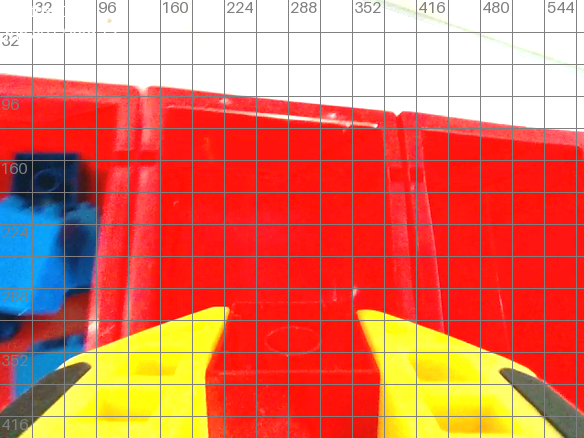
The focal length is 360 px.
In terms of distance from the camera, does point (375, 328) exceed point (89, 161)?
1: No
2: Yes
1

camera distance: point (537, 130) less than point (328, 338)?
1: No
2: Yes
1

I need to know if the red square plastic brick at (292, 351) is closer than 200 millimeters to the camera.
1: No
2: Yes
2

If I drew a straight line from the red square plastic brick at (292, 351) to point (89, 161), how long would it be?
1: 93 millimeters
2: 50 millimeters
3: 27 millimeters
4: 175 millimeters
4

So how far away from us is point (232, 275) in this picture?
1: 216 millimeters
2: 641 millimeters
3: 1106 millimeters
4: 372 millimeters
1

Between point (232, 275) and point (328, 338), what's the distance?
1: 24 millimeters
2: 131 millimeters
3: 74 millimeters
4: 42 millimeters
2

